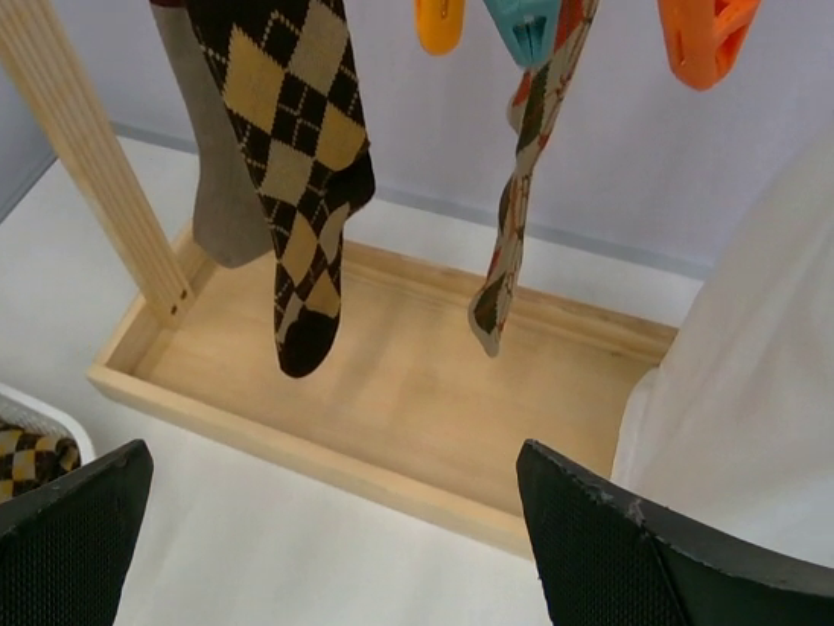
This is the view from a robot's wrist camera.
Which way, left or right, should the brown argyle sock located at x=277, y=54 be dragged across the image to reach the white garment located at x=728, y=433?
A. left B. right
B
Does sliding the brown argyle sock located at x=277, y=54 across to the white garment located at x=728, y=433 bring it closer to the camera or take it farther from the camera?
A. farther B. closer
A
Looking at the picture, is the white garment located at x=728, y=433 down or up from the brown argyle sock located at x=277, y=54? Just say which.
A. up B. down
B
